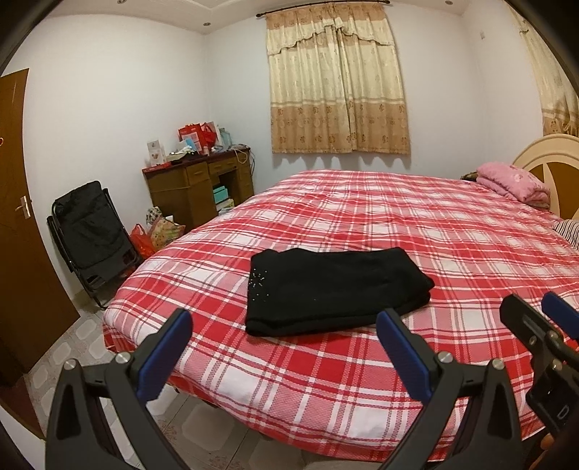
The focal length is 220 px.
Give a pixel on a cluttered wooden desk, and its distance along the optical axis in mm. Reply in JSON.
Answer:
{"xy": [195, 188], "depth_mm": 1843}

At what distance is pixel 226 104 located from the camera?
247.8 cm

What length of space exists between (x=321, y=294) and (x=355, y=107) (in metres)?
2.35

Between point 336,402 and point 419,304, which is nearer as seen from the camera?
point 336,402

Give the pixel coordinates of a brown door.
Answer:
(18, 216)

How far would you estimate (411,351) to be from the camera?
6.8cm

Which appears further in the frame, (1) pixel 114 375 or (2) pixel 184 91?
(2) pixel 184 91

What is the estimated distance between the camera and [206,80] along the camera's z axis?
2.36 m

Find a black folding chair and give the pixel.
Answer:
[90,231]

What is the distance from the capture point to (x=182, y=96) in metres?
2.09

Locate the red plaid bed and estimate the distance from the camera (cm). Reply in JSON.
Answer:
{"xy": [398, 216], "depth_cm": 63.9}

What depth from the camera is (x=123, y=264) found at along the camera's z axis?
1.43 metres

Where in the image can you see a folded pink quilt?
(513, 184)

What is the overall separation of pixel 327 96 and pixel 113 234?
97.51 inches

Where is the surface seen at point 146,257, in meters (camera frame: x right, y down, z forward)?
(-1.158, 0.105, 1.613)

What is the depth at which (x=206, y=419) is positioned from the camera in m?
0.66

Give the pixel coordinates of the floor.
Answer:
(89, 328)

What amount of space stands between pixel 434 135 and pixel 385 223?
6.977ft

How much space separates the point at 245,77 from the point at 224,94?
371 millimetres

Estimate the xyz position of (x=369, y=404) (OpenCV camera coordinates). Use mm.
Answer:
(100, 186, 194)

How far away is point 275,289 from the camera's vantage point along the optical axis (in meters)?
0.33

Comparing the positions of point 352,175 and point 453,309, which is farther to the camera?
point 352,175

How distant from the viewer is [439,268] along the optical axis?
378mm
